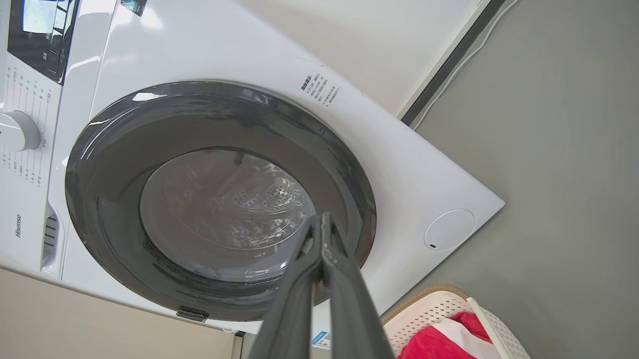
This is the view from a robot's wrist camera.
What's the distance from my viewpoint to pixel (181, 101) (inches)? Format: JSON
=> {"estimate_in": 9.9}
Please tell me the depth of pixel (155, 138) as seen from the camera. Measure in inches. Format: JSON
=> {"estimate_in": 10.7}
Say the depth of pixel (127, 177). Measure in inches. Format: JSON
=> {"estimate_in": 11.4}
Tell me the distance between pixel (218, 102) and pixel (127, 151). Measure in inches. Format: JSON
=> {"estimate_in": 4.9}
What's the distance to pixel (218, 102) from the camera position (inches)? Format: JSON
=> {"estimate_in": 10.1}
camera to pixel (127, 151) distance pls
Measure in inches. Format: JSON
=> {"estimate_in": 10.7}
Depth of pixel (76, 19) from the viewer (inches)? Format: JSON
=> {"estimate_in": 8.9}
